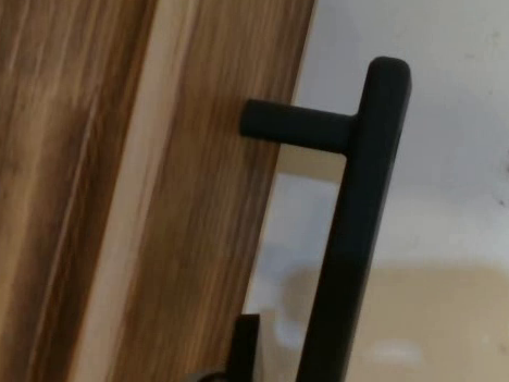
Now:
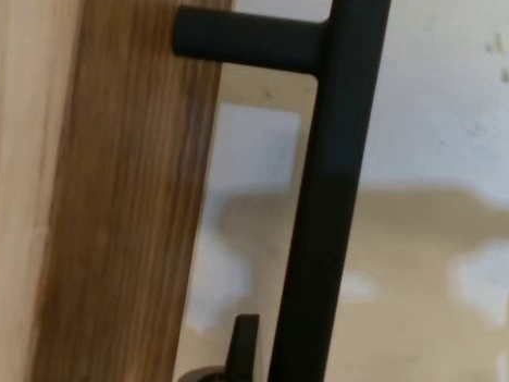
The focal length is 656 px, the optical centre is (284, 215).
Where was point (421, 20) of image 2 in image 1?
out of view
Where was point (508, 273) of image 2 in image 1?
out of view
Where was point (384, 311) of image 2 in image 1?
out of view
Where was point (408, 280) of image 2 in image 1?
out of view
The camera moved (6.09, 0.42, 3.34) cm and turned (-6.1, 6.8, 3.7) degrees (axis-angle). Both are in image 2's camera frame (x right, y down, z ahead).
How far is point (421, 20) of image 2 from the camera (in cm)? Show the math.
Match in image 1: out of view, so can't triangulate
Estimated depth: about 24.1 cm
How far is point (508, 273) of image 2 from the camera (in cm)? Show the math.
Match in image 1: out of view, so can't triangulate
Estimated depth: about 23.5 cm
